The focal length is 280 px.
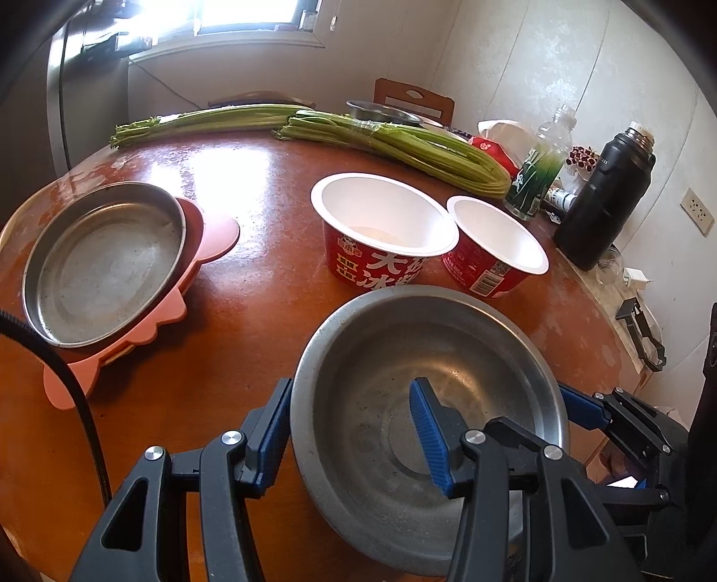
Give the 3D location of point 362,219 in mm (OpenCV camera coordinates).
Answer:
(6, -83, 235)

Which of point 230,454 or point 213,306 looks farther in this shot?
point 213,306

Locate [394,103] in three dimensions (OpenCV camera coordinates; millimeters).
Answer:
(172, -944, 967)

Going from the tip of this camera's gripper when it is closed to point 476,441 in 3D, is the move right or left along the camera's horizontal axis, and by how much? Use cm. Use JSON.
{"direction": "right", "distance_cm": 3.9}

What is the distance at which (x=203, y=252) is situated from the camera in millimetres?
137

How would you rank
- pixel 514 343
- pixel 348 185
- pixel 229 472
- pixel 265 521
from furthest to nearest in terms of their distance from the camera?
pixel 348 185 → pixel 514 343 → pixel 265 521 → pixel 229 472

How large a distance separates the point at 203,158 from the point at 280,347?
1.073 ft

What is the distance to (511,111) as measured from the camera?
742 mm

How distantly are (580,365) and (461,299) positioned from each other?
19.3cm

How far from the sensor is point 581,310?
27.5cm

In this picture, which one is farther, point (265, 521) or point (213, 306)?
point (213, 306)

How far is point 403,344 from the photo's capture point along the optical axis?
153 millimetres

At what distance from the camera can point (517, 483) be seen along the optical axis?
0.063m

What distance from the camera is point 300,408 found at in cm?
9.6

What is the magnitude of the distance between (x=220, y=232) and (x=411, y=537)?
0.629ft

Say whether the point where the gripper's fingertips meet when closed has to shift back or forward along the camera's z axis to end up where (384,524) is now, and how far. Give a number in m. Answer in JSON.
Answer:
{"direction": "back", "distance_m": 0.035}

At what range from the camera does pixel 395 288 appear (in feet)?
0.468

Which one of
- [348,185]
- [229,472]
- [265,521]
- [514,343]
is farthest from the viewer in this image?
[348,185]

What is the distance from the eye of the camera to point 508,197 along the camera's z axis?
15.54 inches

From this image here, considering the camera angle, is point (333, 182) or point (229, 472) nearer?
point (229, 472)

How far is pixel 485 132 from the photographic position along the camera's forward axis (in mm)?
407

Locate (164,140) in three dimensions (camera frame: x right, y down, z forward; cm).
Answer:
(-35.3, -31.8, 33.8)

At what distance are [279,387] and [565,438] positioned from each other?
0.146m

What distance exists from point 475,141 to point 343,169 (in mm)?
287

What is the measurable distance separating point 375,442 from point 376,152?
42.9cm

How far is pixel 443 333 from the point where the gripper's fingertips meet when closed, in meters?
0.062

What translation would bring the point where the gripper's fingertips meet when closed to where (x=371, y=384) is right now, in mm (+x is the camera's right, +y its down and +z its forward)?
(9, 4, 15)
